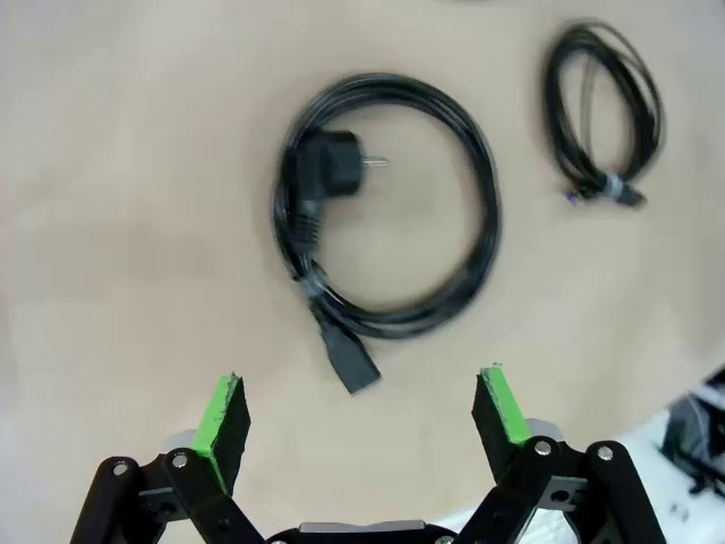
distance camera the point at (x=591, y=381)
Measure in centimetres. The point at (x=591, y=381) has a depth from the camera of 32.4 centimetres.
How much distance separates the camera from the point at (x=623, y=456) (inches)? The distance from the camera to the point at (x=623, y=456) is 3.4 inches.
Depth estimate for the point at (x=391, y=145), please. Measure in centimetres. From the viewpoint of this photo, the point at (x=391, y=145) is 24.7 centimetres away.
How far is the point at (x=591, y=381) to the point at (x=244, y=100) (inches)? In the real scene, the point at (x=591, y=381) and the point at (x=244, y=100) are separated by 14.0 inches, point to point.
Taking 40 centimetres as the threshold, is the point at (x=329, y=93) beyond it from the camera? Nope
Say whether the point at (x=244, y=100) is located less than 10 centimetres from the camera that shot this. Nope
